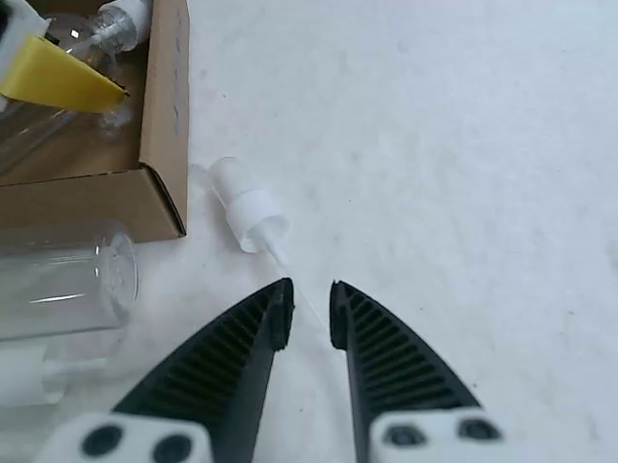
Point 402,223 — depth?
211 mm

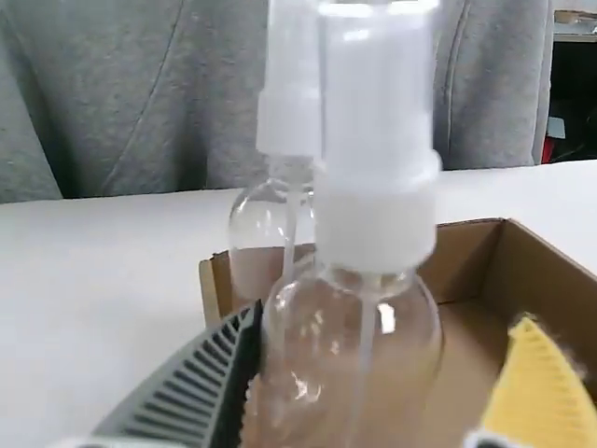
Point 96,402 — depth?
187 mm

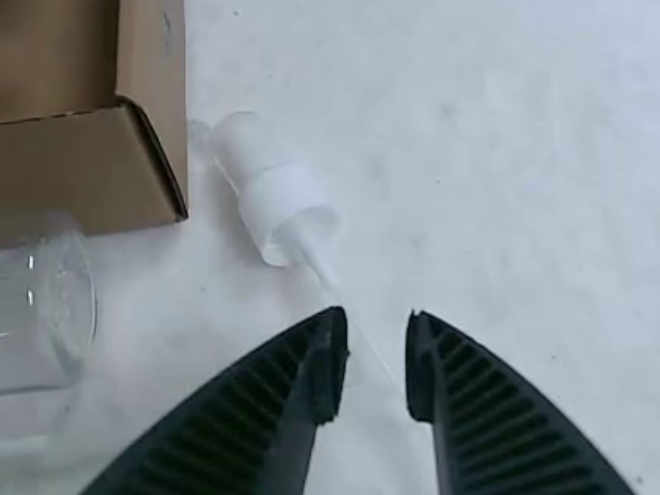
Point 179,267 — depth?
203 mm

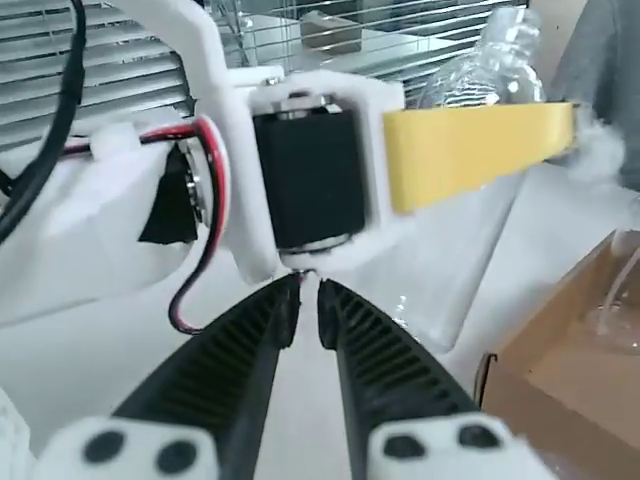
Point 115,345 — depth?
319 mm

